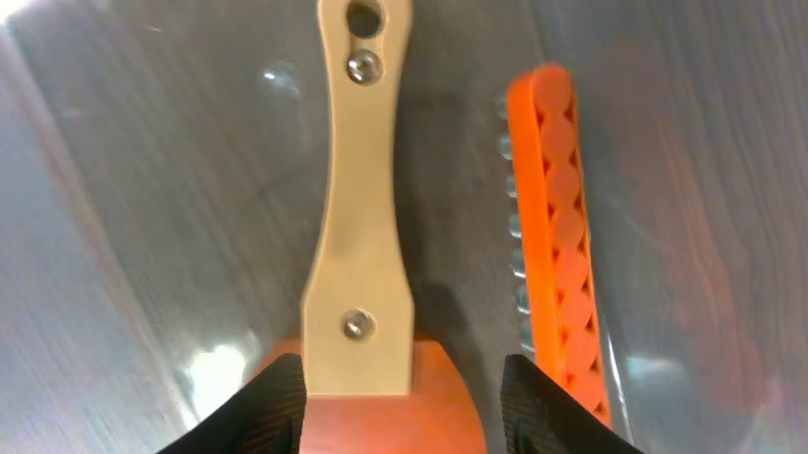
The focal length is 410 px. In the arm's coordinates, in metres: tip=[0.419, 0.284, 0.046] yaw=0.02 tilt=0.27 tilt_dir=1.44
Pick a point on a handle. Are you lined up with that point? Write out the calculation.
Handle: at (357, 298)
Spot straight below the gripper: (396, 320)
Offset right in the image ≈ -0.012 m
Offset up in the image ≈ 0.007 m
Image right, in the arm's axes = (cos(yaw), sin(yaw)) = (cos(0.02), sin(0.02)) = (1.000, 0.020)
Image up, in the arm's axes = (-sin(yaw), cos(yaw)) = (-0.020, 1.000)
Move = offset right * image right + offset up * image up = -0.012 * (1.000, 0.020) + 0.007 * (-0.020, 1.000) = (-0.012, 0.007) m
Target = tip + move = (0.419, 0.284) + (-0.012, 0.007) = (0.407, 0.291) m
Distance to move = sqrt((-0.012)^2 + 0.007^2) = 0.014 m
Lined up (within 0.02 m)? 0.014 < 0.02, so yes
